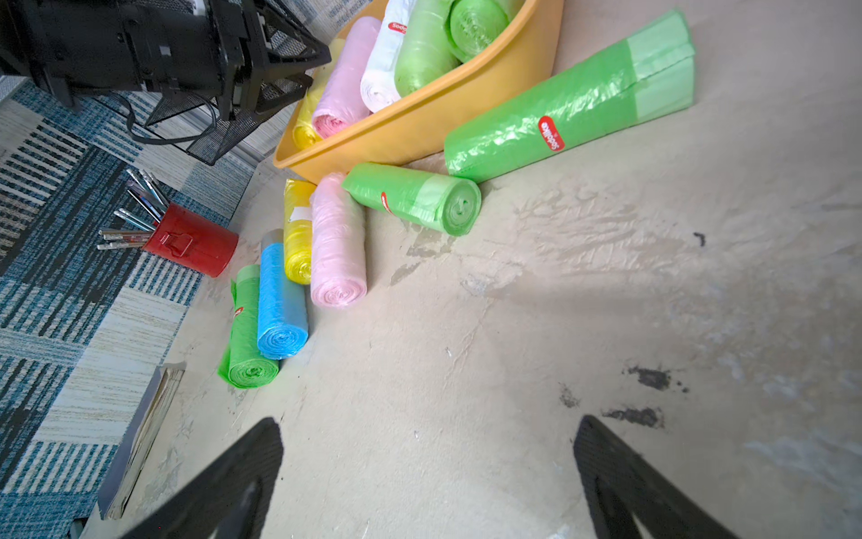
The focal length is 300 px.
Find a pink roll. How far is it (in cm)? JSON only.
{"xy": [339, 285], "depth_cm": 27.1}
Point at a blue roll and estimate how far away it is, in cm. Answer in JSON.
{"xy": [283, 317], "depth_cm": 30.0}
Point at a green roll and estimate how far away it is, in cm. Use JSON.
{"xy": [438, 201], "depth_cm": 22.1}
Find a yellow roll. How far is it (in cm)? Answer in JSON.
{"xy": [306, 137], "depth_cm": 33.3}
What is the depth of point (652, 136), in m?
0.187
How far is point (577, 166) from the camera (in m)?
0.210
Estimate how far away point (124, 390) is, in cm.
58.3
